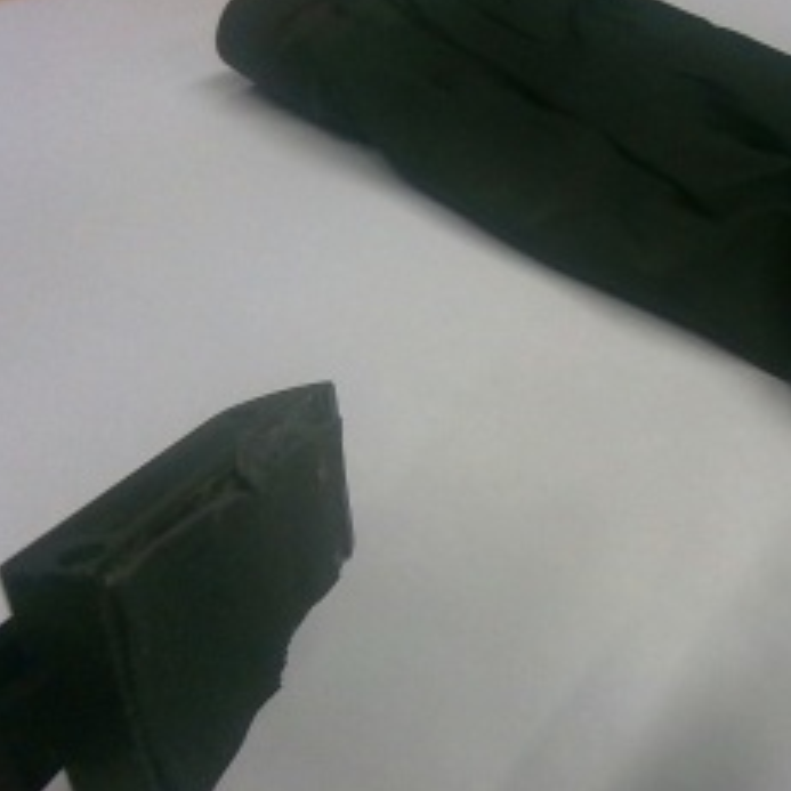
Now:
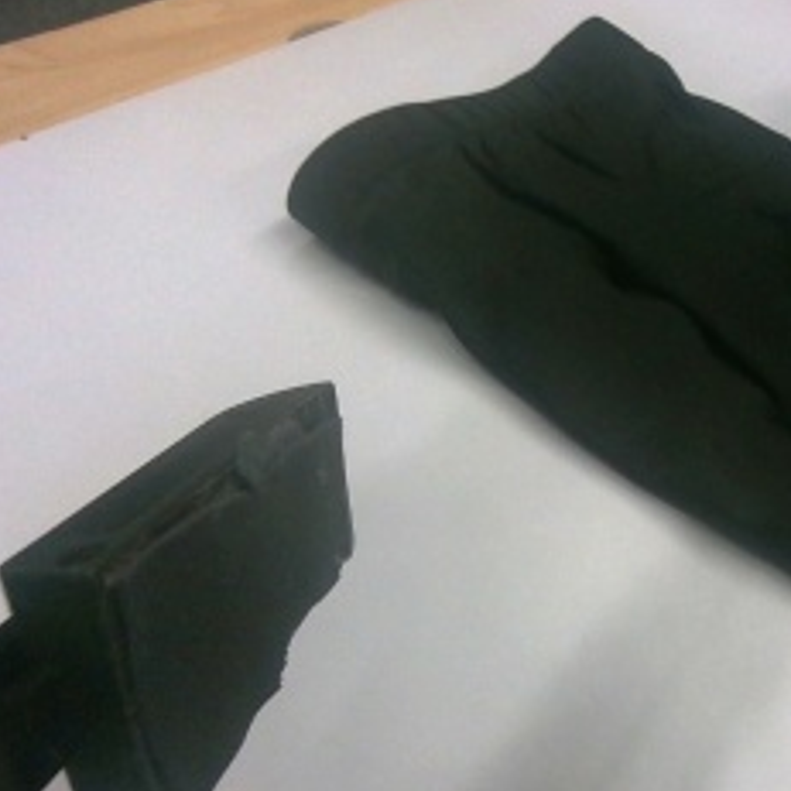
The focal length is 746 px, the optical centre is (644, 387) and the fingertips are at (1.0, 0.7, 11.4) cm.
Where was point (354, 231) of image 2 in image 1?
[281, 61]
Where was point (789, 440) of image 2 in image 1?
[695, 215]
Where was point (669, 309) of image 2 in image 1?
[591, 139]
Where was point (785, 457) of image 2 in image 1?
[691, 224]
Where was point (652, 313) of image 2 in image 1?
[576, 142]
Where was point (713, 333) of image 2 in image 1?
[629, 151]
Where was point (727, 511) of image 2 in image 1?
[630, 266]
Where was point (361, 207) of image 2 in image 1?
[285, 33]
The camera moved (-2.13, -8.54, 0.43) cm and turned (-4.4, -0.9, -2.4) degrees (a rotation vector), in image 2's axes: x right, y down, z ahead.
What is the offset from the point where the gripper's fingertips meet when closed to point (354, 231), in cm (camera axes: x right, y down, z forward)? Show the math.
Same point in image 1: (281, 61)
Lens distortion: small
Without the rotation = (281, 61) rotated by (4.4, 0.9, 2.4) degrees = (297, -22)
Shift in y = -22 - 231 = -253 px
Pixels from centre = -22 - 387 = -409 px
Depth = (focal length · move down - pixels from centre · move ahead) / shift = (746 · (-8.54) - (-409) · 0.43) / (-253) = (-6370.84 - (-175.87)) / (-253) = -6194.97 / (-253) = 24.5 cm
Right of the camera = (x - centre x) · depth / focal length = (354 - 644) · 24.5 / 746 = -9.5 cm
Down from the camera = (y - centre y) · depth / focal length = (231 - 387) · 24.5 / 746 = -5.1 cm
Offset = (right, down, depth) - fingertips = (-9.5, -5.1, 24.5) - (1.0, 0.7, 11.4) = (-10.5, -5.8, 13.1) cm
If I closed now, would that point be between the fingertips? no
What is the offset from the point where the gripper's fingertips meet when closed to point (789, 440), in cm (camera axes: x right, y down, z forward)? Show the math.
Same point in image 1: (695, 215)
Lens distortion: small
Without the rotation = (695, 215) rotated by (4.4, 0.9, 2.4) degrees = (717, 156)
Shift in y = 156 - 440 = -284 px
Pixels from centre = 156 - 387 = -231 px
Depth = (focal length · move down - pixels from centre · move ahead) / shift = (746 · (-8.54) - (-231) · 0.43) / (-284) = (-6370.84 - (-99.33)) / (-284) = -6271.51 / (-284) = 22.1 cm
Right of the camera = (x - centre x) · depth / focal length = (789 - 644) · 22.1 / 746 = 4.3 cm
Down from the camera = (y - centre y) · depth / focal length = (440 - 387) · 22.1 / 746 = 1.6 cm
Offset = (right, down, depth) - fingertips = (4.3, 1.6, 22.1) - (1.0, 0.7, 11.4) = (3.3, 0.9, 10.7) cm
If I closed now, would that point be between the fingertips? no
